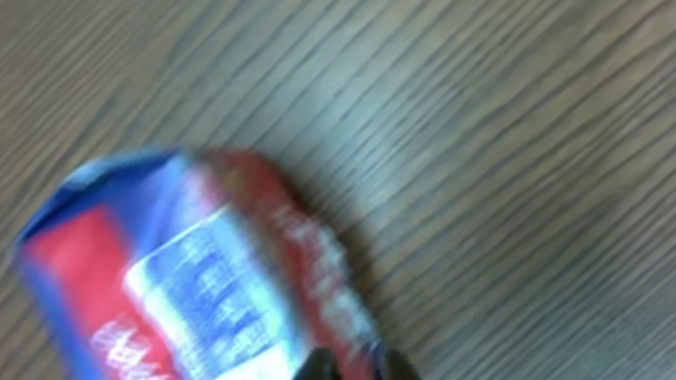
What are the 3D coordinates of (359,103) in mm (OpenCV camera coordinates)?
(10, -40, 264)

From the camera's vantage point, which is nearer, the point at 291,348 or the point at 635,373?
the point at 291,348

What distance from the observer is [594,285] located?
25.2 cm

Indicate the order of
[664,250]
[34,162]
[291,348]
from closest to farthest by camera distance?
[291,348] → [664,250] → [34,162]

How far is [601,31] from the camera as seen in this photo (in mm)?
248

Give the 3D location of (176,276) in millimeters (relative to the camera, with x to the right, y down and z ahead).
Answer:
(-45, 24, 165)

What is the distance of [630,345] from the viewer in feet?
0.824

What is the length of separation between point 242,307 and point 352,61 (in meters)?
0.138

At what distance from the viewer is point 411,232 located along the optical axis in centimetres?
26.3

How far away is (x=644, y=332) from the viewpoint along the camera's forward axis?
250 mm

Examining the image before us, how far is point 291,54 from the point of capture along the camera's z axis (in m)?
0.267

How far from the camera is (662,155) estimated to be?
0.807 feet

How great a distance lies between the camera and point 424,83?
25.9 centimetres

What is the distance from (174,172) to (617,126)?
18.8cm

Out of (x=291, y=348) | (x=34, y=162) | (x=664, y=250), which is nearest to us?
(x=291, y=348)

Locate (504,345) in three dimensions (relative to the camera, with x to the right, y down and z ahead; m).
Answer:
(0.074, 0.069, 0.259)

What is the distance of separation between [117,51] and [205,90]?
0.158 ft

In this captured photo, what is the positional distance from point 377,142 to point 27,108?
0.173 metres

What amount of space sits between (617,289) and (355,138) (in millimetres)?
132

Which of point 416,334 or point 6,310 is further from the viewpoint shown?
point 6,310

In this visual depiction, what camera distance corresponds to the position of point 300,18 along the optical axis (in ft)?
0.872

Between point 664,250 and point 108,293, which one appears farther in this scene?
point 664,250

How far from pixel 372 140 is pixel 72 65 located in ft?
0.493
